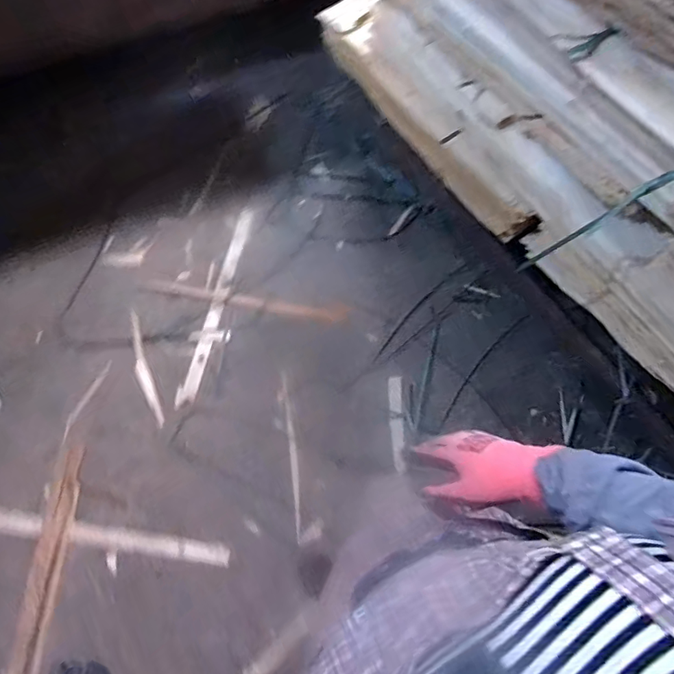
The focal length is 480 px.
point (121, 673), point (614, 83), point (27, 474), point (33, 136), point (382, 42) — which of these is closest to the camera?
point (614, 83)

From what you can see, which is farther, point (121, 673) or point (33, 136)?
point (33, 136)

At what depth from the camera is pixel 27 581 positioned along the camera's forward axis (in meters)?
1.153

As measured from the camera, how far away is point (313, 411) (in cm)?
135.0

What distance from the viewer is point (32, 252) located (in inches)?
54.97

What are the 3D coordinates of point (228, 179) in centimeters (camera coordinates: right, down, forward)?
(-34.1, -49.4, 148.3)

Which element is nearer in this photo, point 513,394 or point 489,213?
point 489,213

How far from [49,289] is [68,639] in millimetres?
891

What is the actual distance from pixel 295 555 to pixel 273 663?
0.762ft

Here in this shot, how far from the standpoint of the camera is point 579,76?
705mm

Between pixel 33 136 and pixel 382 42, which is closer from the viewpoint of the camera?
pixel 382 42

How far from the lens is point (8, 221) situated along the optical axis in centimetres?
140.7

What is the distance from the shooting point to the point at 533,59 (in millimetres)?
755

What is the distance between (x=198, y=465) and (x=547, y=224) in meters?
1.014

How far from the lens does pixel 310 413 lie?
1348 mm

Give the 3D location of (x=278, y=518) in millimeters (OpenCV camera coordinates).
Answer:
(-150, 462, 1245)

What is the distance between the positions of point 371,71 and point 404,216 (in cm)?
49.0

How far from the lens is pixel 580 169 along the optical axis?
2.775 feet

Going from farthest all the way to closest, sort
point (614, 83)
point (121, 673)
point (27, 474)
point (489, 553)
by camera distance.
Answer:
1. point (27, 474)
2. point (121, 673)
3. point (614, 83)
4. point (489, 553)

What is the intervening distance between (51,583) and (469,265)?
4.529 feet

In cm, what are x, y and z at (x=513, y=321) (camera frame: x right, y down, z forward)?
(49.8, -4.6, 138.8)

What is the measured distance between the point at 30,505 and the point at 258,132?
50.10 inches

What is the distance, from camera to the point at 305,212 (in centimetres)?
143.5
